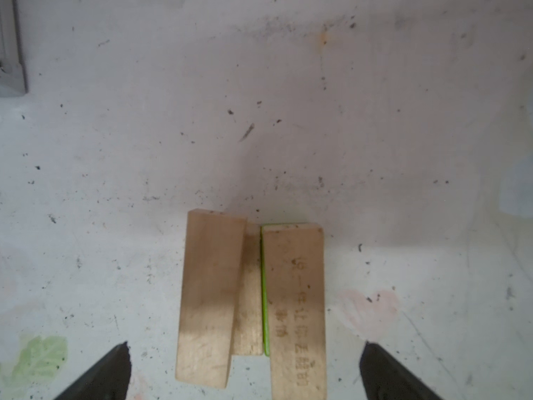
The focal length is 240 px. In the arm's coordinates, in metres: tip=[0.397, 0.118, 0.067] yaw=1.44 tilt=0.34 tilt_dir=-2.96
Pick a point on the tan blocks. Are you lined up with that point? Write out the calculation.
Tan blocks: pixel (211, 298)
Spot straight below the gripper: (249, 321)
Gap right in the picture ≈ -0.015 m
Gap up in the picture ≈ 0.018 m
Picture right, in the arm's axes = (cos(yaw), sin(yaw)) = (cos(1.44), sin(1.44)) = (0.130, 0.991)
Picture up, in the arm's axes = (-sin(yaw), cos(yaw)) = (-0.991, 0.130)
Move = gap right · picture right + gap up · picture up = -0.015 · (0.130, 0.991) + 0.018 · (-0.991, 0.130) = (-0.020, -0.013) m
Goal = tip + move = (0.397, 0.118) + (-0.020, -0.013) = (0.377, 0.105) m
Distance to move = √((-0.020)² + (-0.013)²) = 0.024 m
Lined up (within 0.02 m)? 0.024 ≥ 0.02, so no
